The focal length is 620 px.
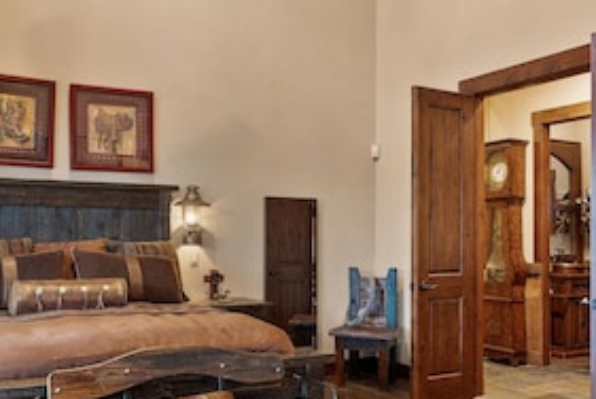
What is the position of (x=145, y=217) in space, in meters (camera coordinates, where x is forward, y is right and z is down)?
(4.85, -1.22, 0.15)

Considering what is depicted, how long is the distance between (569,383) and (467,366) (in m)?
1.34

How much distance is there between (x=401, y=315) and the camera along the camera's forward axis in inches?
222

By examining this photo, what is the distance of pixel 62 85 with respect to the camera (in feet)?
15.6

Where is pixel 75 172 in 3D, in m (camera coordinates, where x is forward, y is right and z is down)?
(4.73, -1.73, -0.19)

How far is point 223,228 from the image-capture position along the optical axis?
209 inches

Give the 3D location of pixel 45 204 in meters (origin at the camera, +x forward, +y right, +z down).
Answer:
(4.49, -1.87, 0.05)

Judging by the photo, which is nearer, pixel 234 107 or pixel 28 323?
pixel 28 323

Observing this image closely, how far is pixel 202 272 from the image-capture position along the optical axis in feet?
16.9

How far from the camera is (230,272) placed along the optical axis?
531 cm

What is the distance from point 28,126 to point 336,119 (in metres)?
2.79

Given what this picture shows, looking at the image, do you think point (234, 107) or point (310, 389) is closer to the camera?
point (310, 389)

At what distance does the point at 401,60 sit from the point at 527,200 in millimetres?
2229

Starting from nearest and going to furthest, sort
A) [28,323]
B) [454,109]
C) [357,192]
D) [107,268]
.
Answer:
[28,323], [107,268], [454,109], [357,192]

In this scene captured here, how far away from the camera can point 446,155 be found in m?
5.01

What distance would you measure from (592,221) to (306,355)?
6.13 ft

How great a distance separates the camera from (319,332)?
575 centimetres

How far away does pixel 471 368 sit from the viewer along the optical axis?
500cm

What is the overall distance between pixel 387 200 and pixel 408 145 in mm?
576

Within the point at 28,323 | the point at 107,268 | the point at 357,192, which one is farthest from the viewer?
the point at 357,192

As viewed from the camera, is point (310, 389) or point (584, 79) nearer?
point (310, 389)

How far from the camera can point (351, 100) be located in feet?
20.2

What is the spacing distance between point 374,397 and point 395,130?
8.25 ft
